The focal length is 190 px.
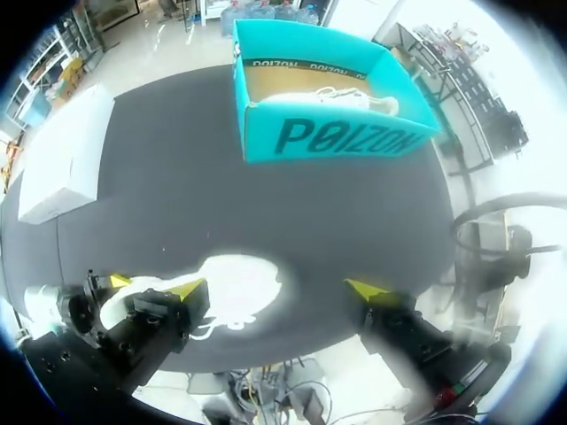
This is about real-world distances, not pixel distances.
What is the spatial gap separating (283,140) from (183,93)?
0.949 ft

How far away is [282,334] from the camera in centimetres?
29.7

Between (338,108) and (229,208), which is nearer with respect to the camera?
(338,108)

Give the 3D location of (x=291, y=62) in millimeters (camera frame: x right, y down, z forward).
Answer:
(37, -397, 367)

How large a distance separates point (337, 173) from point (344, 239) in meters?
0.131

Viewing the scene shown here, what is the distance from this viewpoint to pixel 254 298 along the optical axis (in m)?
0.248

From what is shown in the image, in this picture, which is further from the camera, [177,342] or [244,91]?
[244,91]

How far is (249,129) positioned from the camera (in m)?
0.231

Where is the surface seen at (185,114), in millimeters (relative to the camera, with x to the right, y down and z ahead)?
(-197, -214, 323)

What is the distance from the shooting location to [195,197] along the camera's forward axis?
30.6cm

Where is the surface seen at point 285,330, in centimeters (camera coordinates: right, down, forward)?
(1.5, 21.5, 29.9)

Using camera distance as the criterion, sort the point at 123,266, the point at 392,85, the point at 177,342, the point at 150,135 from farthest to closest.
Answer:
the point at 392,85 → the point at 150,135 → the point at 123,266 → the point at 177,342

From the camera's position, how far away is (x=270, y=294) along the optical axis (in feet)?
0.846

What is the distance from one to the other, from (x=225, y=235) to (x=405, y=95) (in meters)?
0.528

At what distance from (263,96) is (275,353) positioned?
0.534m

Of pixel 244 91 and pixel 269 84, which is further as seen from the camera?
pixel 269 84

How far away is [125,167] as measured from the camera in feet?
0.937

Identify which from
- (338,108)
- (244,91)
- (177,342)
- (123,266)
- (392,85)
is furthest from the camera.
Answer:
(392,85)

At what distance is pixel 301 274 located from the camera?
1.048 feet

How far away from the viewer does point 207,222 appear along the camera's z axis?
30.4 centimetres

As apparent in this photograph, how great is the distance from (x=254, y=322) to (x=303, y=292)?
104mm

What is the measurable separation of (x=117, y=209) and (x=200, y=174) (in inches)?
7.73

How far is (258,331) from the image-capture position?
0.291m
